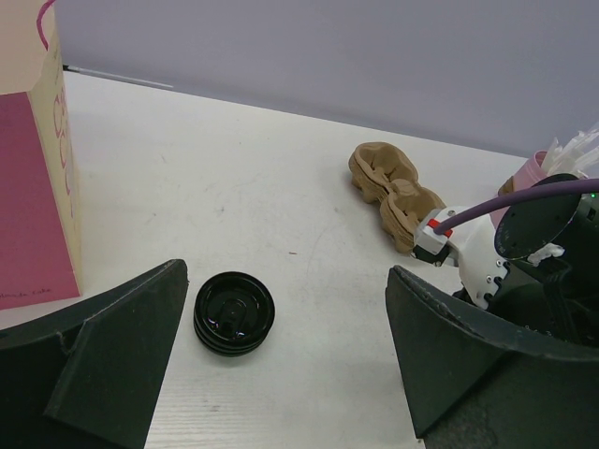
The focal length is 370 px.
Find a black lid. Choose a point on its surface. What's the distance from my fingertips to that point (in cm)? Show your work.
Where the fingertips would meet: pixel (285, 271), depth ≈ 14.9 cm
Black lid: pixel (234, 312), depth ≈ 41.7 cm
Ahead = object depth - fingertip depth = 41.7 - 14.9 = 26.8 cm
Right of the fingertips ≈ -6.6 cm
Down from the fingertips ≈ 7.8 cm
Distance = √(ahead² + right² + down²) = √(26.8² + (-6.6)² + 7.8²) = 28.7 cm
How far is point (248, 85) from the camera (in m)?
0.755
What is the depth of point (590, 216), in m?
0.180
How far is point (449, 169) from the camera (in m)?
0.794
